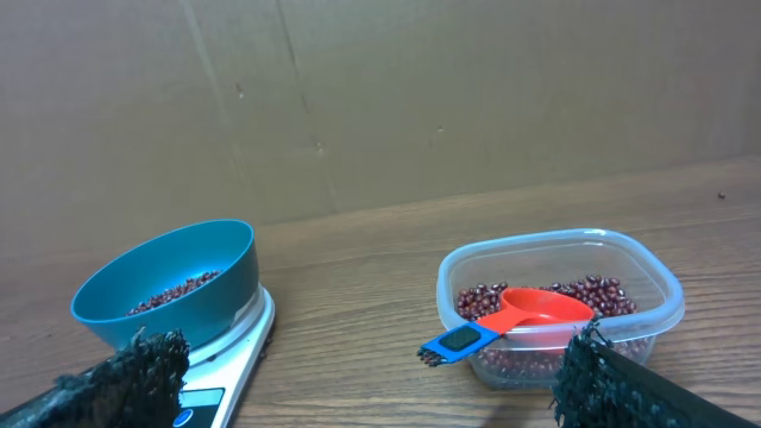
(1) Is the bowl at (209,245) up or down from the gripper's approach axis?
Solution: down
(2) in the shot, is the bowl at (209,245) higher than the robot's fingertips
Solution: yes
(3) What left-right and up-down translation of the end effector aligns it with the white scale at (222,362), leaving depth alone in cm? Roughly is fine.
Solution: 14 left / 20 down
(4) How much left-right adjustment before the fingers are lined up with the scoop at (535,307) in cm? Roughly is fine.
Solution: 12 right
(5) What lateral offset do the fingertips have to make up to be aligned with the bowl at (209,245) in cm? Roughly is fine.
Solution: 20 left
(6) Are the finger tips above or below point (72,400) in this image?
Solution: above
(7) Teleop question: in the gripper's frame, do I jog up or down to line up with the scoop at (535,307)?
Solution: down
